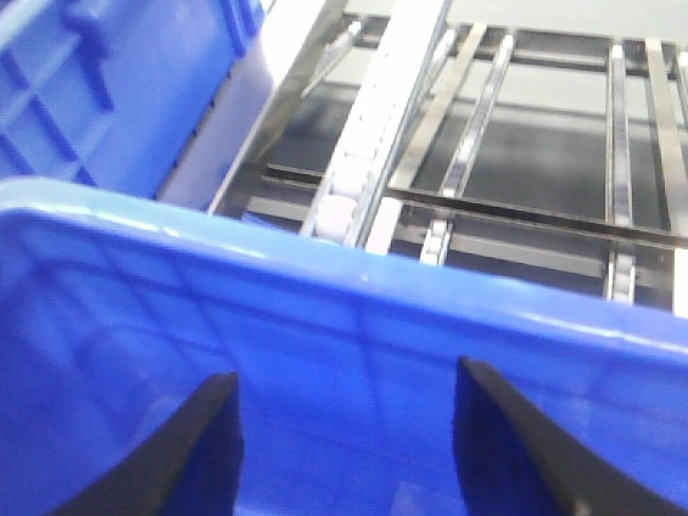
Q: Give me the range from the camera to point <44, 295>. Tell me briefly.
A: I'd estimate 0.224 meters.
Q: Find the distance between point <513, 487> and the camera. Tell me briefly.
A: Estimated at 0.085 meters.
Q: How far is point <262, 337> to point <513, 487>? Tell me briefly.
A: I'd say 0.143 meters.
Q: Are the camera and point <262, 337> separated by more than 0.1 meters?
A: Yes
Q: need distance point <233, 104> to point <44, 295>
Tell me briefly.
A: Somewhere around 0.236 meters.
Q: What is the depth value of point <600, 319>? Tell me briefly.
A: 0.150 meters, roughly.
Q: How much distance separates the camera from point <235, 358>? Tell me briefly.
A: Maybe 0.248 meters.
